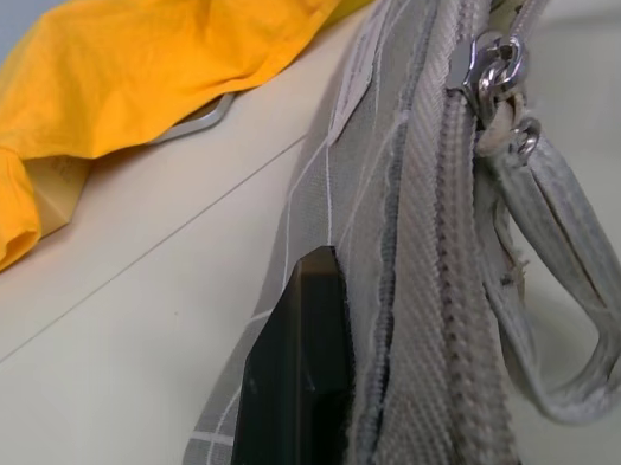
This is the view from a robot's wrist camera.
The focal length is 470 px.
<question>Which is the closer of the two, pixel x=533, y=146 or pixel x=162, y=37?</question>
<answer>Pixel x=533, y=146, I think.</answer>
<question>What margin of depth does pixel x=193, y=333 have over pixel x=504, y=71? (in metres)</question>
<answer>About 0.113 m.</answer>
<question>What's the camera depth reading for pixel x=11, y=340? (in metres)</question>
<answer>Around 0.232 m.</answer>
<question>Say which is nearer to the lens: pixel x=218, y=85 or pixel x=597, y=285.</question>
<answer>Pretty sure it's pixel x=597, y=285.</answer>
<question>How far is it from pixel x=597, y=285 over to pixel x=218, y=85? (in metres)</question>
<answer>~0.310 m</answer>
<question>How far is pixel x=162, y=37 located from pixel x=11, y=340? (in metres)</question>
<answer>Around 0.232 m.</answer>
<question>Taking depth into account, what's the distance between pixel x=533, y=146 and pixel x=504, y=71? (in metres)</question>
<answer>0.011 m</answer>
